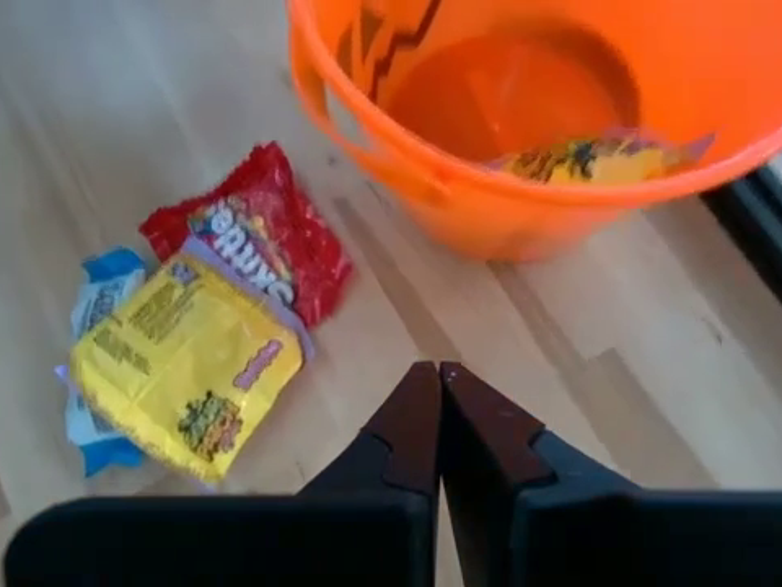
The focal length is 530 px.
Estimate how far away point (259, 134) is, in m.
0.246
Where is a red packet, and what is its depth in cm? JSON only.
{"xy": [258, 220], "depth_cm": 22.5}
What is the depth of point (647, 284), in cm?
22.5
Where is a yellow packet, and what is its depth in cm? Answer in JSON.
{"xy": [184, 364], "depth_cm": 20.2}
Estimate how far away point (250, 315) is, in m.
0.212
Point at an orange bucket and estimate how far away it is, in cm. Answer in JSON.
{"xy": [471, 80], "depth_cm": 24.4}
